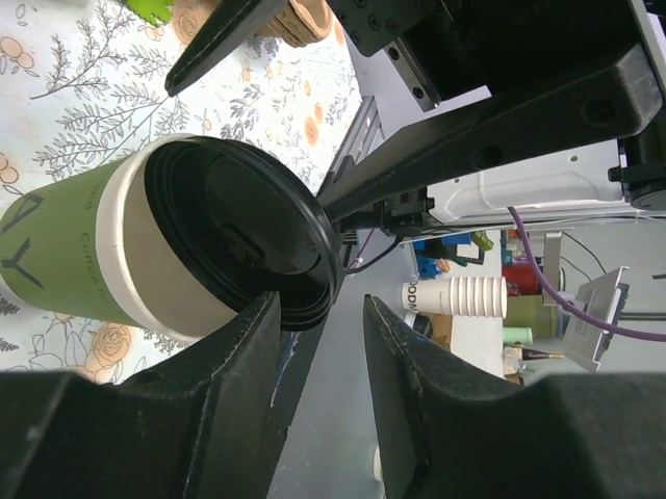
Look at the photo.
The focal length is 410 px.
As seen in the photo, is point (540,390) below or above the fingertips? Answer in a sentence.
In the photo, point (540,390) is below the fingertips.
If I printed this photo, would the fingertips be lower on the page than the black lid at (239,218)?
Yes.
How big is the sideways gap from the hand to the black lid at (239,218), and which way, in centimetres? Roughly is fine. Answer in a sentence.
Seen from the wrist camera, the black lid at (239,218) is offset from the fingertips by 3 cm to the left.
